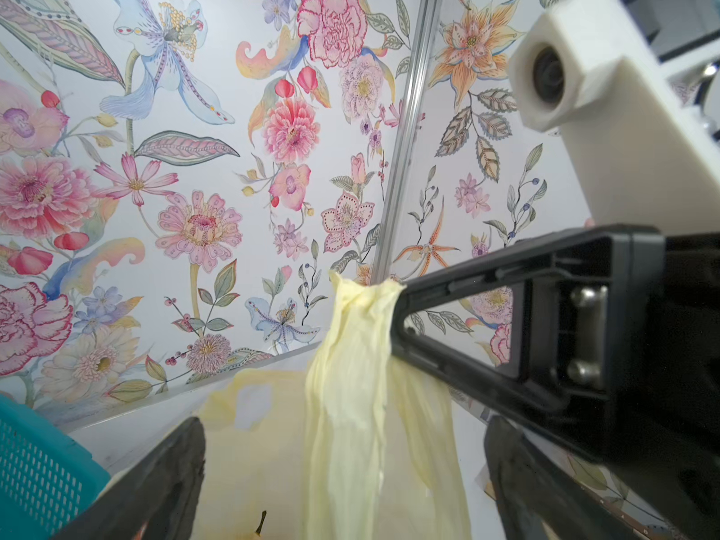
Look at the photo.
Comparing how far the spot at pixel x=258, y=361 and the spot at pixel x=79, y=321 are from the camera, the nearer is the spot at pixel x=79, y=321.
The estimated distance from the spot at pixel x=161, y=280 to the spot at pixel x=659, y=327 is 63 centimetres.
The camera is separated from the spot at pixel x=659, y=327 by 9 centimetres.
Weighing the spot at pixel x=627, y=432 against the spot at pixel x=161, y=280 for camera distance, the nearer is the spot at pixel x=627, y=432.
The spot at pixel x=242, y=265 has a depth from the camera of 64 centimetres.
The scene depth at the spot at pixel x=7, y=279 is 40 centimetres.
The segment joining the spot at pixel x=242, y=265 and the spot at pixel x=7, y=279 has a length of 34 centimetres.
In the real scene, the spot at pixel x=79, y=321 and the spot at pixel x=258, y=361 are separated by 35 centimetres, point to point.
